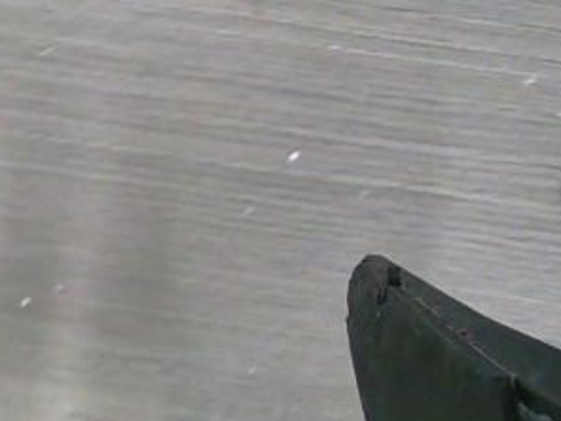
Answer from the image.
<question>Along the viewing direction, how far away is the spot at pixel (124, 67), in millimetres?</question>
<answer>280</answer>
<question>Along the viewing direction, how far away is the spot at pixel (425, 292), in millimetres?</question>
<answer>124</answer>
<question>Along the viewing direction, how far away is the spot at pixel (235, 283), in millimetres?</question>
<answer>278</answer>
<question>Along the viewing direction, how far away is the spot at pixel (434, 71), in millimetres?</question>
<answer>296</answer>
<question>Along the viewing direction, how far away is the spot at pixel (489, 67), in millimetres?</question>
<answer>299</answer>
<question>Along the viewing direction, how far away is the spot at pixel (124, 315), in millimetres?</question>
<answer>271</answer>
